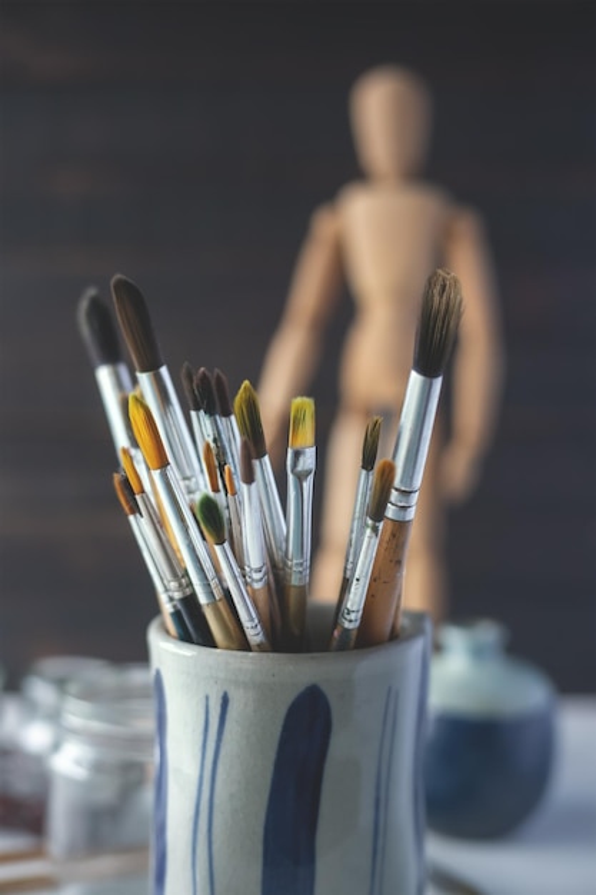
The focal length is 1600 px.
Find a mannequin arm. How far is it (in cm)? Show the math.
Location: (473, 358)
Endpoints: (465, 498), (473, 215)
Apparent size = √((473 − 465)² + (498 − 215)²) = 283 px
Physical size ≈ 11.6 cm
Distance from the camera = focal length × physical size ÷ apparent size = 1600 × 11.6 ÷ 283 = 65.6 cm
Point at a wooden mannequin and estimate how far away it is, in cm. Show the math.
Location: (383, 328)
Endpoints: (388, 66), (409, 606)
Apparent size = √((409 − 388)² + (606 − 66)²) = 540 px
Physical size ≈ 21.8 cm
Distance from the camera = focal length × physical size ÷ apparent size = 1600 × 21.8 ÷ 540 = 64.6 cm
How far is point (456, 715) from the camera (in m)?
0.376
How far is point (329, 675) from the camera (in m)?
0.280
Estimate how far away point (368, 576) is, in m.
0.280
